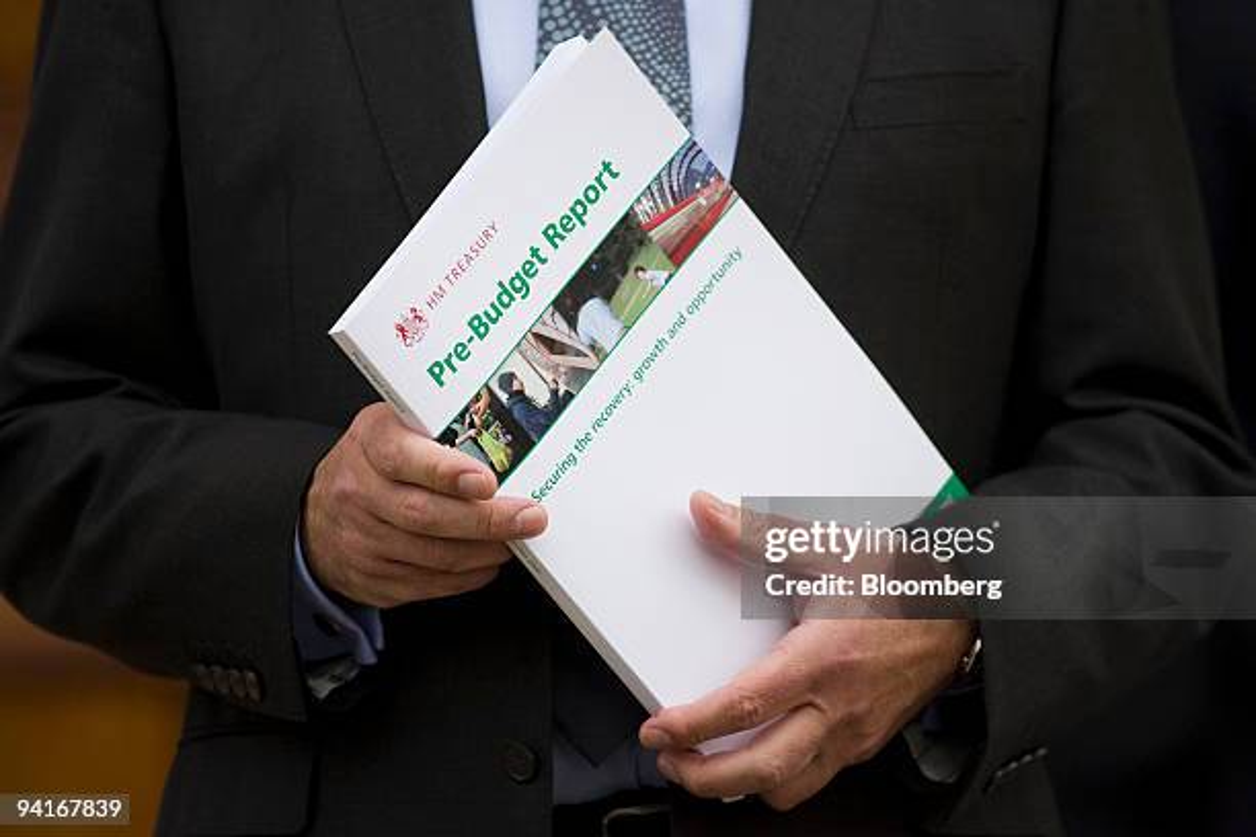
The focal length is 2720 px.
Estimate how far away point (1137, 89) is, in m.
1.638
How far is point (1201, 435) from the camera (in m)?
1.614
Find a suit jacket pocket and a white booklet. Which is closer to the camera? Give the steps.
Suit jacket pocket: at (943, 99), depth ≈ 157.7 cm
White booklet: at (626, 366), depth ≈ 138.2 cm
Depths: 138.2 < 157.7
Answer: white booklet
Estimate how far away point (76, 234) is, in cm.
158.3
